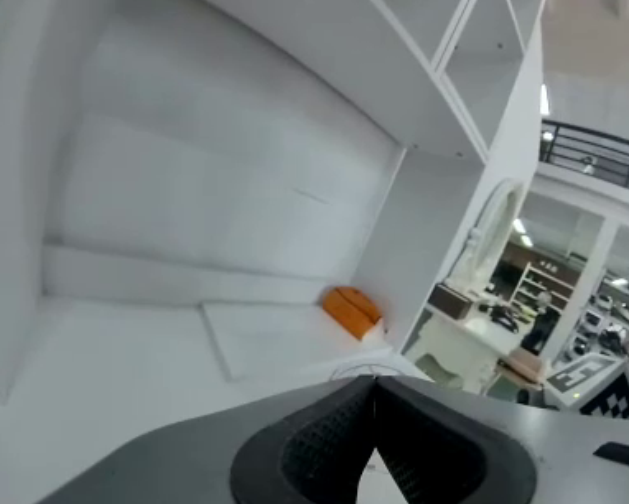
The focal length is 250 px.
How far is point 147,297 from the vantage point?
420 millimetres

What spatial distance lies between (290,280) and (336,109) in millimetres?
399

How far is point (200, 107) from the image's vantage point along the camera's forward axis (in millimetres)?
372

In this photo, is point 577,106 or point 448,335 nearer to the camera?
point 448,335

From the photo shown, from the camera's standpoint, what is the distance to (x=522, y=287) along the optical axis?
4.056 m

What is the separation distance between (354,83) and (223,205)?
329 millimetres

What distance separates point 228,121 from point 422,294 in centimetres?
53.9

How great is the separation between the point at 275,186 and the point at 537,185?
151.51 inches

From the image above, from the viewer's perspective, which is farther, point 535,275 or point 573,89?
point 535,275

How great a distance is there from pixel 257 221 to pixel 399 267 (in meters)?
0.356

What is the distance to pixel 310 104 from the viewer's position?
46.2cm

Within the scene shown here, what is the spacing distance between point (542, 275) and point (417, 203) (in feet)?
17.496

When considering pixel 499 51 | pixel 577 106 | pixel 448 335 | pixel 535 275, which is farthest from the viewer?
pixel 535 275

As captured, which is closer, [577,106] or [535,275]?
[577,106]

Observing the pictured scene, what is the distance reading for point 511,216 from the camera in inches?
53.37

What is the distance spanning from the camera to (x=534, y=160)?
1424 millimetres

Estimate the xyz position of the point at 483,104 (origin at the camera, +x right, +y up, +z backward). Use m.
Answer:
(0.381, 0.358, -0.452)

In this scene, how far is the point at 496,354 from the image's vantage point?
837 millimetres

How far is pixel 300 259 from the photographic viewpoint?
600 millimetres

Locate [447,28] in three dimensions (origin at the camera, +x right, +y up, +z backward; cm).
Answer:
(17.2, 32.6, -25.3)

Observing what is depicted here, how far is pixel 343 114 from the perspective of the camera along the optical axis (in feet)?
1.661

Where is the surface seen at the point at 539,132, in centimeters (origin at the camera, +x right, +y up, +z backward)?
(161.0, 92.0, -127.4)

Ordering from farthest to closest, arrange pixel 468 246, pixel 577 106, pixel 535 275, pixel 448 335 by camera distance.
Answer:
pixel 535 275 → pixel 577 106 → pixel 468 246 → pixel 448 335
